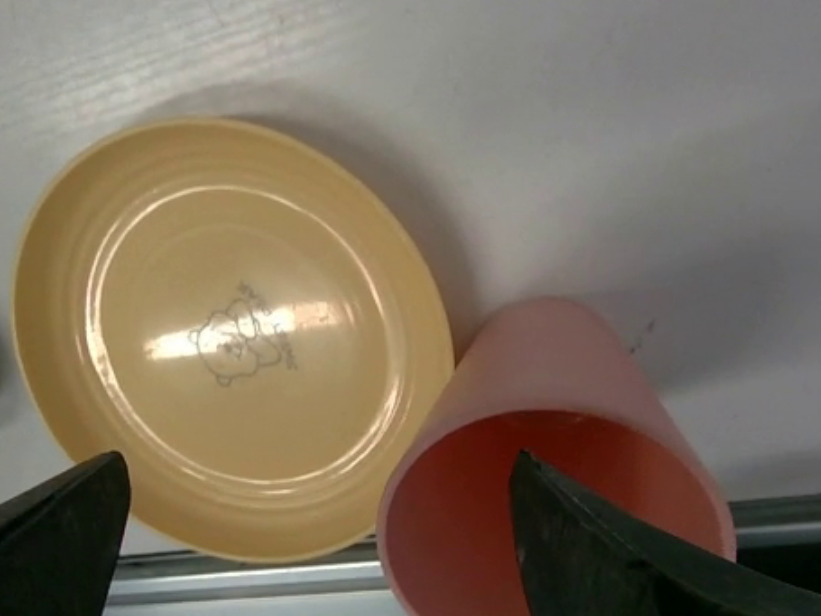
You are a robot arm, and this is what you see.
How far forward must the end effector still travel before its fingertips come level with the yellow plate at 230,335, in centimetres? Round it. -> ~14 cm
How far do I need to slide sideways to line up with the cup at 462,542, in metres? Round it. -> right by 0.04 m
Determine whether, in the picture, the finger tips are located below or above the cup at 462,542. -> above
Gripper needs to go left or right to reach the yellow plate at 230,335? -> left
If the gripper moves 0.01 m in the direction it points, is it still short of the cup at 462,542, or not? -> yes
